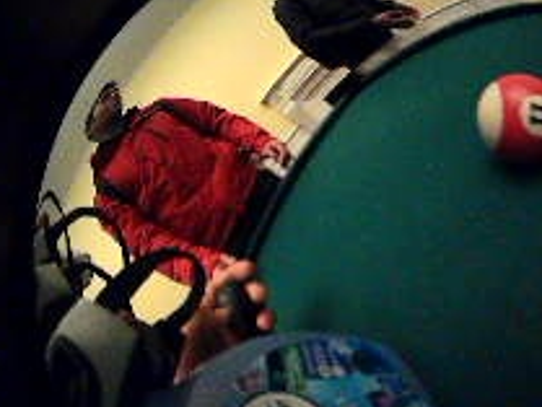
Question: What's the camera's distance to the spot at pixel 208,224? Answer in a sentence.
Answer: Measured from the camera, the spot at pixel 208,224 is 83.8 cm away.

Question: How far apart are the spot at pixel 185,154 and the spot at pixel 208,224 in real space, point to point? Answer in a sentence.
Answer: The Euclidean distance from the spot at pixel 185,154 to the spot at pixel 208,224 measures 30.0 cm.

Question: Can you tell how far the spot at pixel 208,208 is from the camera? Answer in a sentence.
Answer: From where the picture was taken, the spot at pixel 208,208 is about 82.9 cm away.

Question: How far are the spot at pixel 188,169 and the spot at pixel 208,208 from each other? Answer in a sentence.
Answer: The 3D distance between the spot at pixel 188,169 and the spot at pixel 208,208 comes to 17.9 cm.

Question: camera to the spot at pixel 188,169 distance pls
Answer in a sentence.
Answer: The depth of the spot at pixel 188,169 is 81.3 cm.

